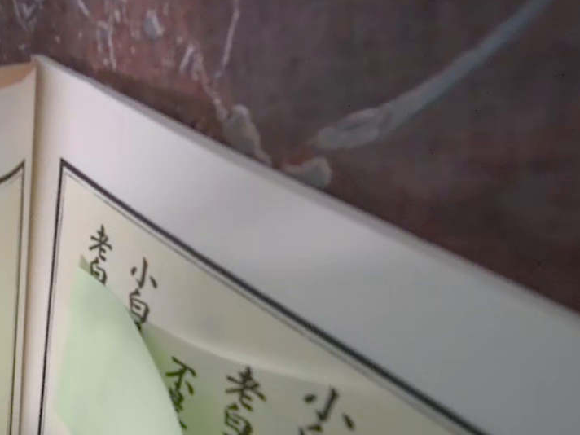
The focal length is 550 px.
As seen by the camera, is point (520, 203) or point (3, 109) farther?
point (3, 109)

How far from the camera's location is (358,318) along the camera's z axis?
9.0 centimetres

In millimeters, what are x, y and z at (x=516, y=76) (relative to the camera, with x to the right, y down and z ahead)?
(23, -14, 76)

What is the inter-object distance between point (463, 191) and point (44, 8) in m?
0.095

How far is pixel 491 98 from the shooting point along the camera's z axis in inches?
3.07

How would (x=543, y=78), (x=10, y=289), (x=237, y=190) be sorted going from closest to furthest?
(x=543, y=78), (x=237, y=190), (x=10, y=289)

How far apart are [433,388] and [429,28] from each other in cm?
4.4

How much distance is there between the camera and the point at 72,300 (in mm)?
125

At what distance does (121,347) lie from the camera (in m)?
0.118

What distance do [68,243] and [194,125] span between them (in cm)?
4.5

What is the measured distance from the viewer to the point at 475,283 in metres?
0.081

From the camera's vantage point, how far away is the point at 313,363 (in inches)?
3.74

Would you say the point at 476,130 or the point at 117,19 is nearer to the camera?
the point at 476,130

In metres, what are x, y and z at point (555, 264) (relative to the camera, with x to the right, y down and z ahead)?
(0.028, 0.006, 0.078)

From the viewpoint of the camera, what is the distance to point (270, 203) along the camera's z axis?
94 mm

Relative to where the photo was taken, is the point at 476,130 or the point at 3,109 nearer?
the point at 476,130

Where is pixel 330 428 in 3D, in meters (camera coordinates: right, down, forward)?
(0.006, 0.032, 0.095)

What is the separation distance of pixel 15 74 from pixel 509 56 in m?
0.086

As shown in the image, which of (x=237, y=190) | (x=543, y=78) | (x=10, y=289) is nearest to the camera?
(x=543, y=78)

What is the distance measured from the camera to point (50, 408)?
0.139m

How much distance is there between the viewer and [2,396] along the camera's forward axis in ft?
0.434

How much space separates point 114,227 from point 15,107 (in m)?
0.032

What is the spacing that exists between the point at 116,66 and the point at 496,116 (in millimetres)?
68
